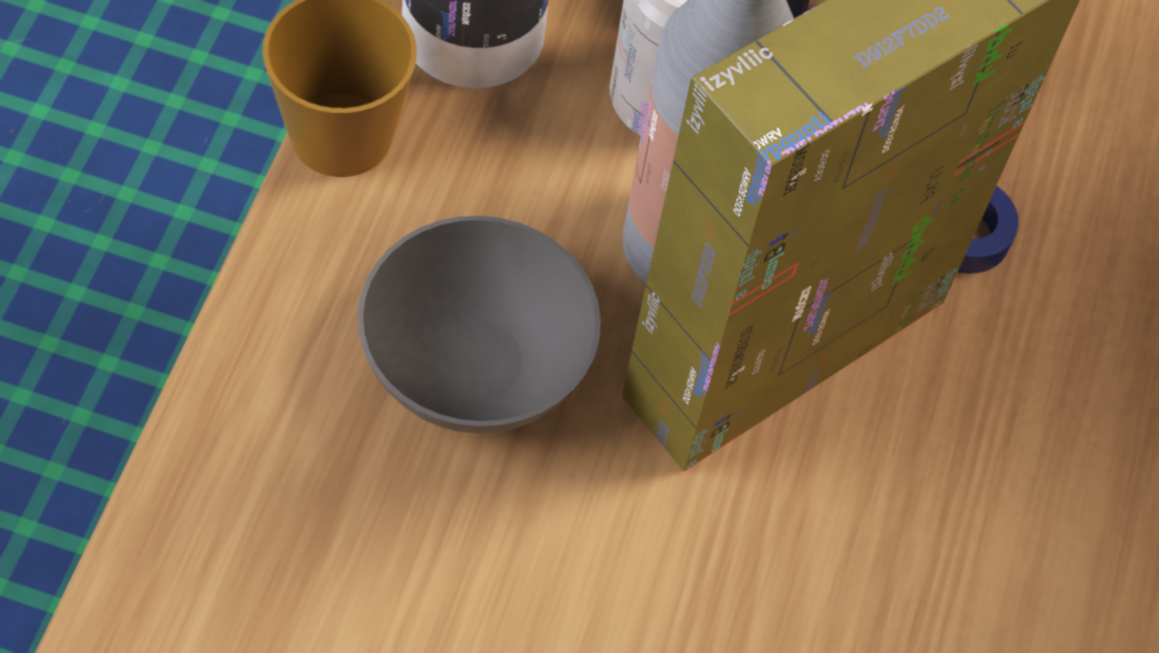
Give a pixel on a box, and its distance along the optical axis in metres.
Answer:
[825, 200], 1.025 metres

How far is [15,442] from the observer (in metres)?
1.900

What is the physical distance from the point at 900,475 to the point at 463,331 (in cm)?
25.8

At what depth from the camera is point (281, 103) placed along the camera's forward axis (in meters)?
1.236

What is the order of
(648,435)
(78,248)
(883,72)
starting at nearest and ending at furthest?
(883,72) → (648,435) → (78,248)

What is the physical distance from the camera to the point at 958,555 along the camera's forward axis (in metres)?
1.199

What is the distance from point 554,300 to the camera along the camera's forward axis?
4.041 feet

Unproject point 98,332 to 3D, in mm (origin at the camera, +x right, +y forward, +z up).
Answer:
(-431, 1961, -6)

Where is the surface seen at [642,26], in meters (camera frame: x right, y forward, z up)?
(0.035, 1.235, 0.169)

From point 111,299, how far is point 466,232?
83.4cm

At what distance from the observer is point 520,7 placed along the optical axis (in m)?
1.273

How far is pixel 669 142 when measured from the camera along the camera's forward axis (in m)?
1.151

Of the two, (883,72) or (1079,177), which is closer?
(883,72)

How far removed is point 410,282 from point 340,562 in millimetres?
166

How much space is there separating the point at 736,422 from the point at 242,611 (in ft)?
0.934

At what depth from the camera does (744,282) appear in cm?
103.9

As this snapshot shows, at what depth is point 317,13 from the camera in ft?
4.128

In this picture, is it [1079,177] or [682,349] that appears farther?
[1079,177]
